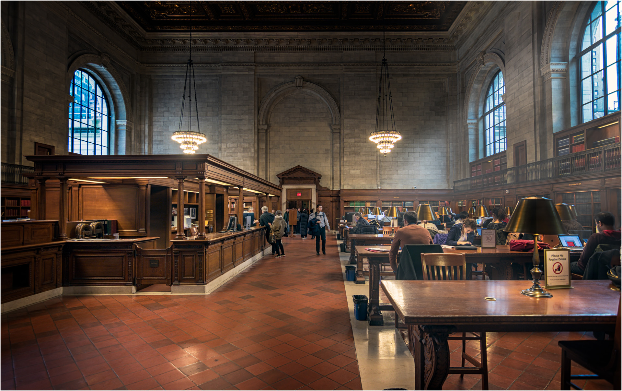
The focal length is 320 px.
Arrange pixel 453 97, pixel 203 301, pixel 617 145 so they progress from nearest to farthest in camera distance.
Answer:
1. pixel 203 301
2. pixel 617 145
3. pixel 453 97

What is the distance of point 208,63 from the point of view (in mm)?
17047

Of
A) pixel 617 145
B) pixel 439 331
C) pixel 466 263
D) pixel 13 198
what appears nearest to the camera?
pixel 439 331

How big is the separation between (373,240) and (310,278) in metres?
1.47

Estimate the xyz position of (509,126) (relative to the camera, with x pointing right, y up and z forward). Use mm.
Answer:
(7780, 2691, 12477)

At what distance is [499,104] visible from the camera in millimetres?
14195

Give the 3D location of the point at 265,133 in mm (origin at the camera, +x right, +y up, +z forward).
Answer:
(-2481, 3388, 17438)

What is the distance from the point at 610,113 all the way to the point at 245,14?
47.6 ft

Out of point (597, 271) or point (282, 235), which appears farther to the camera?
point (282, 235)

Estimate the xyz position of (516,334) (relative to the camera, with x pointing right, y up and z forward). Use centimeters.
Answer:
(225, -152, 347)

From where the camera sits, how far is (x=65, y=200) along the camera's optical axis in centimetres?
551

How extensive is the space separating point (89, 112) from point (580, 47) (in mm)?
19106

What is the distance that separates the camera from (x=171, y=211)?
796cm

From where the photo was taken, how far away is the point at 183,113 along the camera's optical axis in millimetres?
17125

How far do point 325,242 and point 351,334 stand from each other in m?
8.47

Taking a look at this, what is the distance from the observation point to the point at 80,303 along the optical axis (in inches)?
189

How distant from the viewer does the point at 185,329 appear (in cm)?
373

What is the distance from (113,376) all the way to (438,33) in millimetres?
18684

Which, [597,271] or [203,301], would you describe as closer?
[597,271]

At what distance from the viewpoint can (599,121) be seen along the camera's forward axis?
344 inches

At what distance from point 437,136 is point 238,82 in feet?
36.4

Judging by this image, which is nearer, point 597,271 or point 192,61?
point 597,271

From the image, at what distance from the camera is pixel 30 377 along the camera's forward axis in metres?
2.65
